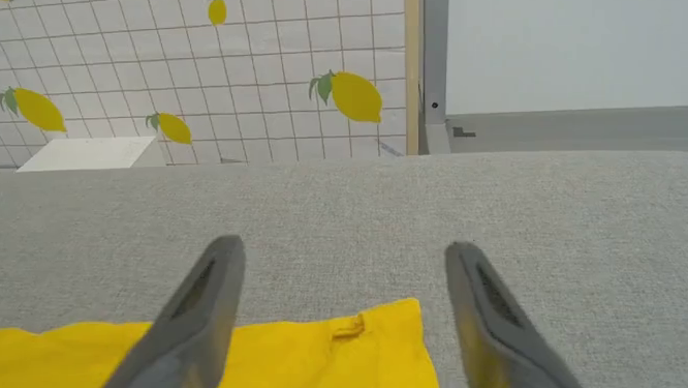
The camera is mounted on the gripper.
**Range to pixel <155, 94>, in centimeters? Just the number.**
88.0

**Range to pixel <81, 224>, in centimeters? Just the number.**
32.0

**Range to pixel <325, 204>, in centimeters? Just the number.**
32.2

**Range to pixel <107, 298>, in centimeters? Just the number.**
25.8

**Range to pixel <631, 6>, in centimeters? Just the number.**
88.1

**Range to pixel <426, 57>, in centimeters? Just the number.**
87.9

